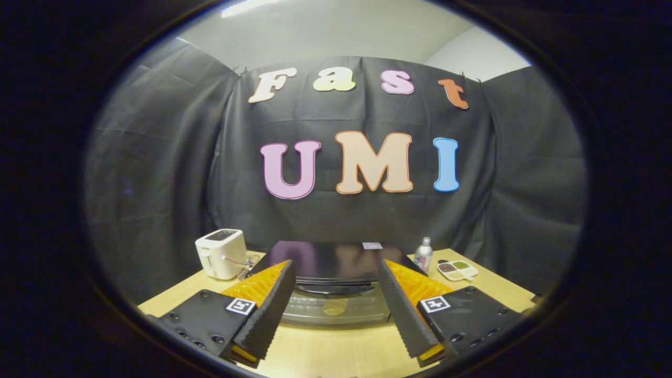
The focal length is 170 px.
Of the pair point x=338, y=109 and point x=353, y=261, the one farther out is point x=338, y=109.
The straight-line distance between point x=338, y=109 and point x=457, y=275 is 38.2 inches.
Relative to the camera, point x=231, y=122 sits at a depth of 30.5 inches.
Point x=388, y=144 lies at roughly 29.1 inches from the camera.
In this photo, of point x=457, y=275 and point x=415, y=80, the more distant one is point x=415, y=80.
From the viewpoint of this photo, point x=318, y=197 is 30.2 inches away.
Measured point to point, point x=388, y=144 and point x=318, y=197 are 16.7 inches apart.
